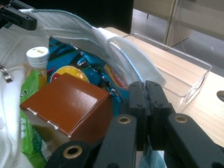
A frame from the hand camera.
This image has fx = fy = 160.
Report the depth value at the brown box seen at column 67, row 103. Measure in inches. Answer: 5.5
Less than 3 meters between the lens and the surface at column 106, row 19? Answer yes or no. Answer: Yes.
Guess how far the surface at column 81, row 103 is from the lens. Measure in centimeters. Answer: 13.8
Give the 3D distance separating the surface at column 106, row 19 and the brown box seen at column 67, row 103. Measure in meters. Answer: 1.573
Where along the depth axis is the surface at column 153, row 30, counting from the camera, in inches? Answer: 86.6
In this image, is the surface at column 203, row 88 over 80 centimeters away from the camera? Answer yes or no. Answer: No.
